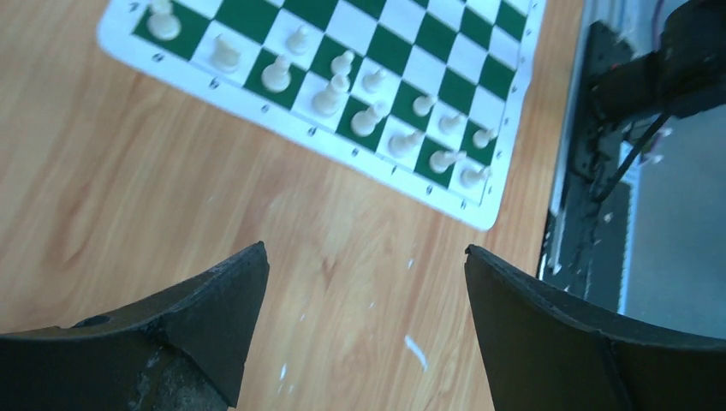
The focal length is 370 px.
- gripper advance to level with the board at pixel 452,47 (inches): 10
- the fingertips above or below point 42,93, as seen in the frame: below
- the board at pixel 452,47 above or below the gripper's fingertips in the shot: above
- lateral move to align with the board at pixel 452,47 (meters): right by 0.08
